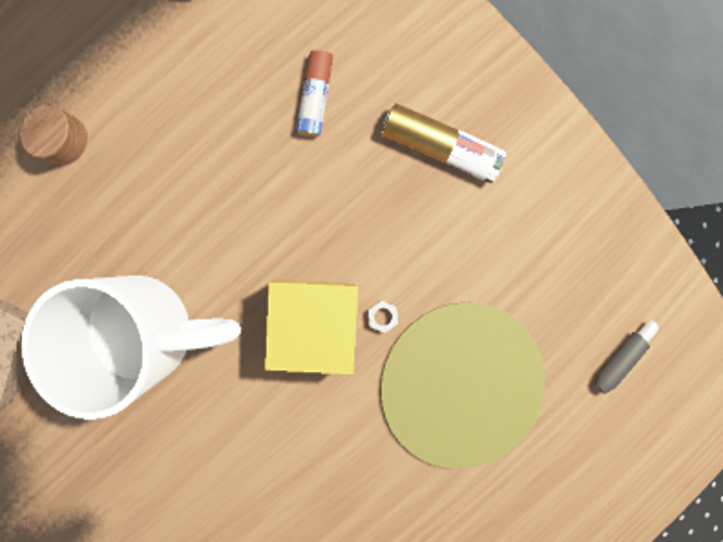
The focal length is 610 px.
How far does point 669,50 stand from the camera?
0.641 metres

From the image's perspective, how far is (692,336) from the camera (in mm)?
369

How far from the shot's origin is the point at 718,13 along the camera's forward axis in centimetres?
52.6

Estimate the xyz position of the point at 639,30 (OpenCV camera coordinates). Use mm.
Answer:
(349, -297, 660)

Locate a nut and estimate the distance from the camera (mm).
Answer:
(391,322), 346 mm

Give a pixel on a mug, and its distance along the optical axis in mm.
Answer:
[104, 342], 339 mm

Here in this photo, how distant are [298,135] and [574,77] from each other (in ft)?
2.233

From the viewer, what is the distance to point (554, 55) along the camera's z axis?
0.876 meters

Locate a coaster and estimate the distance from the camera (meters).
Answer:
[462,385], 0.354 meters

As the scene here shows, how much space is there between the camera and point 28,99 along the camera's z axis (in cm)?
33.7

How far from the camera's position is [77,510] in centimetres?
34.3

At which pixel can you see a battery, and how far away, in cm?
(442, 143), 33.5 cm

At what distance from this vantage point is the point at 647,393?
0.367 m

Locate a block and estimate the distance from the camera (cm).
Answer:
(311, 327), 30.7 cm

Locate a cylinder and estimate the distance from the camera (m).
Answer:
(53, 135), 0.308 m

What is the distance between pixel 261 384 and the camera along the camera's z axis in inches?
13.79

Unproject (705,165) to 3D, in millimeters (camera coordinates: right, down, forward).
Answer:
(478, -148, 742)

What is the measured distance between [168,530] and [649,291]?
0.345 m
